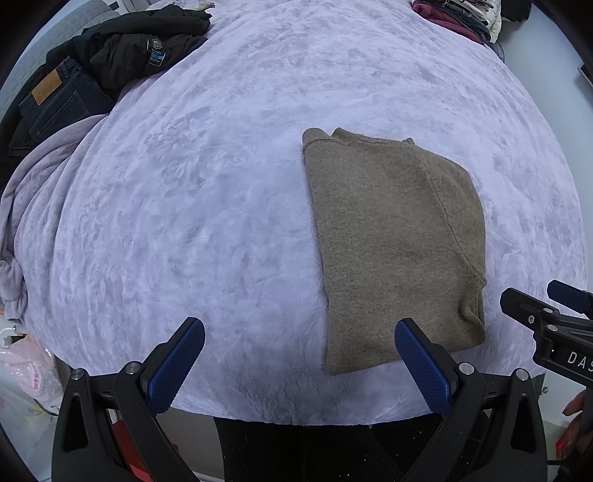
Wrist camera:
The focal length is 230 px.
Q1. depth of the spot at (372,131)
Use centimeters.
A1. Depth: 30.8 cm.

Q2. Determine whether the spot at (365,158) is located at a distance greater than 20 cm from the camera. (Y/N)
A2. Y

Q3. The spot at (358,241): more than 31 cm from the lens or not? (Y/N)
A3. N

Q4. Quick one: depth of the spot at (334,228) (centimeters)?
A4. About 22.1 cm.

Q5. Estimate how far from the lens the spot at (463,159) is. Use centimeters.
A5. Roughly 29.2 cm from the viewpoint.

Q6. For this image, determine the depth of the spot at (317,124). Use centimeters.
A6. The spot at (317,124) sits about 31.7 cm away.

